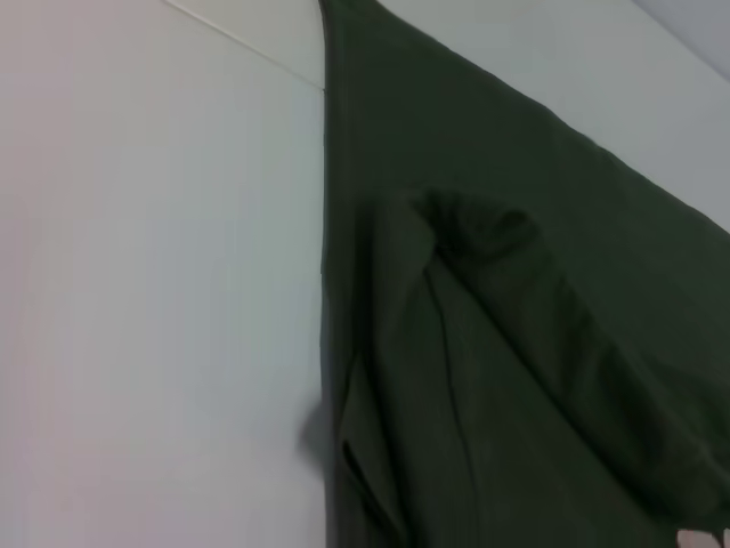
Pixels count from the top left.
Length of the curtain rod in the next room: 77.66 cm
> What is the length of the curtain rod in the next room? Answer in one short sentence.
The curtain rod is 77.66 cm long.
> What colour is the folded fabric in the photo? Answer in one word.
Green
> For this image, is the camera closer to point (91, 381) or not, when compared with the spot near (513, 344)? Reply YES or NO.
YES
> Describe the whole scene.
A dark green piece of cloth lies partly folded and rumpled on the right side of the view. The smooth, pale surface around it is mostly bare, with a thin line running across it near the top left.
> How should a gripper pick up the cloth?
Pinch a raised fold gently and lift slowly so the fabric doesn't slip or bunch up.
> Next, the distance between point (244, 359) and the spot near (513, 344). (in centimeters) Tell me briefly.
The distance is about 14.4 cm.
